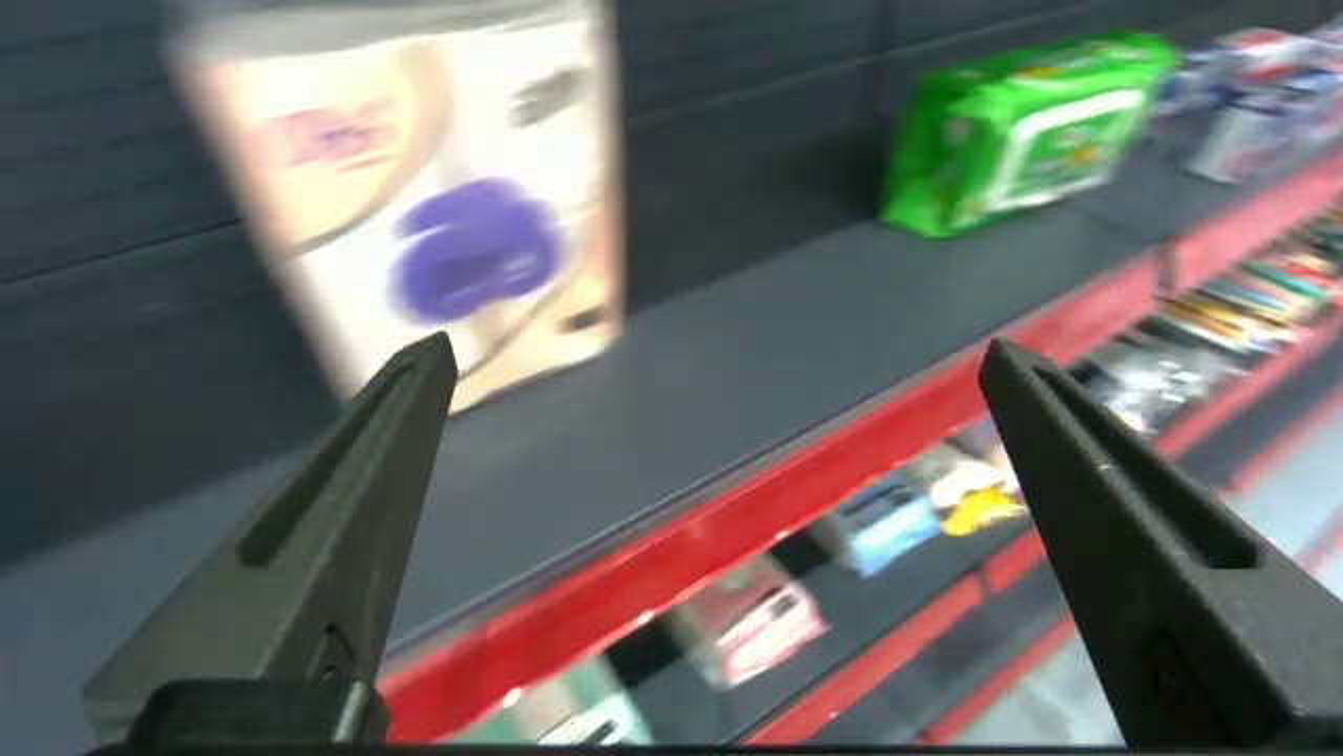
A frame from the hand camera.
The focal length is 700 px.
the green wipes pack @ x=1022, y=124 major axis length - 19.5 cm
the green wipes pack @ x=1022, y=124 measured width - 10.8 cm
the green wipes pack @ x=1022, y=124 distance to camera - 44.1 cm
